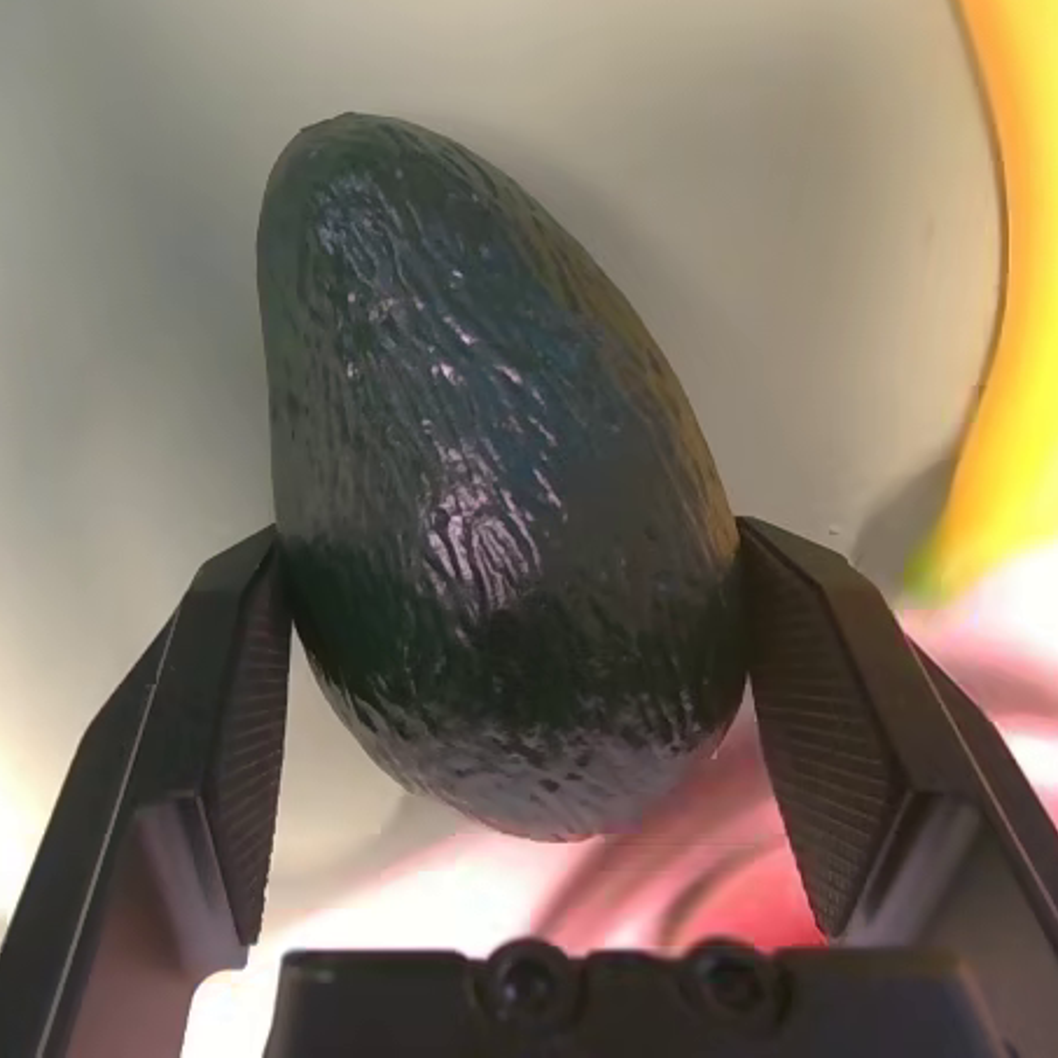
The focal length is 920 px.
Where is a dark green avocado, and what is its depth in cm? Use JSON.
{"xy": [505, 514], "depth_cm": 10.6}
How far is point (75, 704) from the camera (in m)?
0.141
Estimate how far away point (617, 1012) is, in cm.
6.4
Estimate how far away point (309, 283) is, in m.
0.114
